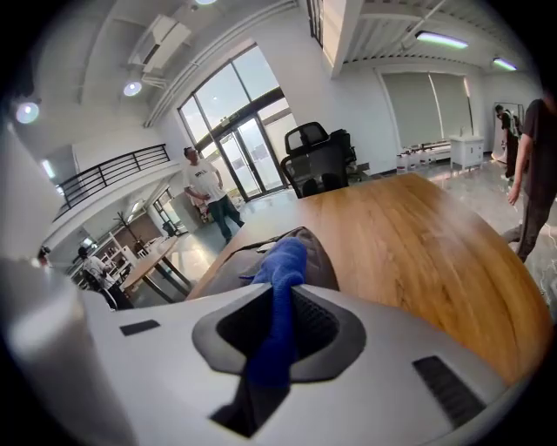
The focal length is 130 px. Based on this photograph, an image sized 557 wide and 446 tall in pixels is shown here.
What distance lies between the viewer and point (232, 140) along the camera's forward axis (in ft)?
12.25

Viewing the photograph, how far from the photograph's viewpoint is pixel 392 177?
545mm

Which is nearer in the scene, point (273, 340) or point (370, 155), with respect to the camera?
point (273, 340)

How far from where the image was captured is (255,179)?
13.944ft

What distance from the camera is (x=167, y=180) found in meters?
4.65

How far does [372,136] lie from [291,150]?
289.7 centimetres

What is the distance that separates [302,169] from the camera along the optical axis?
1046 millimetres

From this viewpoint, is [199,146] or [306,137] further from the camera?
[199,146]

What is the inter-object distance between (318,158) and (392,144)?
3049mm

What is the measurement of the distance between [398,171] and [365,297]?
3.77m

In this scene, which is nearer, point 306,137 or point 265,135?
point 306,137

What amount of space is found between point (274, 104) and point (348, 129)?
6.757 ft

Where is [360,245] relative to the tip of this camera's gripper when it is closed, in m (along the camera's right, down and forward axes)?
(0.231, 0.021, 0.218)

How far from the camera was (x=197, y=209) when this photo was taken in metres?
4.85

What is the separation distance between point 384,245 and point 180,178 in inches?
249.08

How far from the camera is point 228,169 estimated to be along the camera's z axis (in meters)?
4.26

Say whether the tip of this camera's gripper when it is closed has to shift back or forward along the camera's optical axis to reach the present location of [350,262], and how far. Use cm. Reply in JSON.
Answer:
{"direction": "forward", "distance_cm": 18.9}

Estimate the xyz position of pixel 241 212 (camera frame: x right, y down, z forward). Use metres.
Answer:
(-1.160, -0.169, 4.009)

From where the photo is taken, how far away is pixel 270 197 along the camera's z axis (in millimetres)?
4203

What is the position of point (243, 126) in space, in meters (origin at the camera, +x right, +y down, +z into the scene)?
(-1.078, -2.779, 3.462)

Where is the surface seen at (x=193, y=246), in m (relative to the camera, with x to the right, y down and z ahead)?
(-2.369, 0.771, 3.261)

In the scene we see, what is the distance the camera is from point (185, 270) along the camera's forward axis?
2.25 metres

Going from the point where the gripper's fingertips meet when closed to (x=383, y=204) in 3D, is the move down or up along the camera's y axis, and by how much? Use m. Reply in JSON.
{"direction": "up", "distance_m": 0.106}

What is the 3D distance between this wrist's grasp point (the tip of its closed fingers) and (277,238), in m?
0.30

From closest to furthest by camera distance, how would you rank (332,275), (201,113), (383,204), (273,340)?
(273,340) < (332,275) < (383,204) < (201,113)

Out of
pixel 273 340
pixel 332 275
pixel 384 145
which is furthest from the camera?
pixel 384 145

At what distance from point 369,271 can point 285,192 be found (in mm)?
3761
